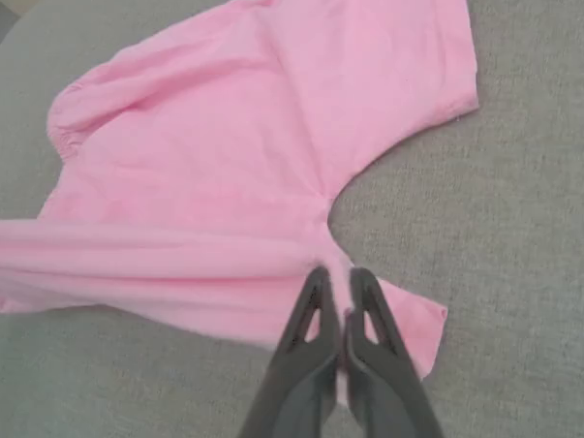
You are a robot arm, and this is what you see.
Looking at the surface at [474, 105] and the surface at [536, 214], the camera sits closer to the surface at [536, 214].
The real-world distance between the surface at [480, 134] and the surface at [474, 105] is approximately 1.6 centimeters.
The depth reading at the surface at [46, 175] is 42.4 centimeters.
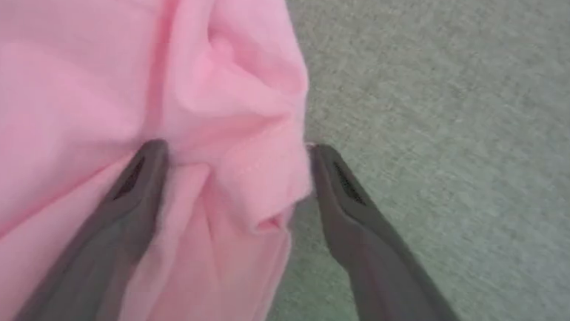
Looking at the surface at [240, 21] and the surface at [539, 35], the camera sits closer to the surface at [240, 21].
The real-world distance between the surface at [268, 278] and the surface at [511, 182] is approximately 7.3 centimeters.
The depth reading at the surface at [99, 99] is 9.2 centimeters.
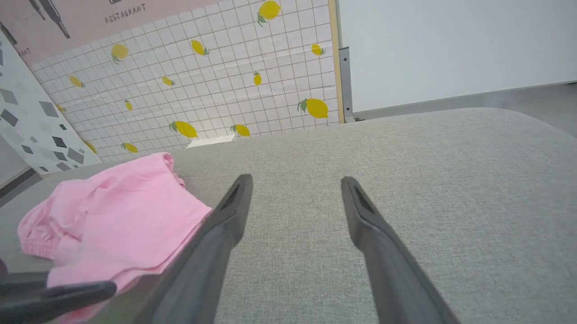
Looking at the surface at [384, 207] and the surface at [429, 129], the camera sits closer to the surface at [384, 207].
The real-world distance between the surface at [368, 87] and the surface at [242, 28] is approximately 58.7 centimeters.
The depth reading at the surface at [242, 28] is 74.0 centimeters.
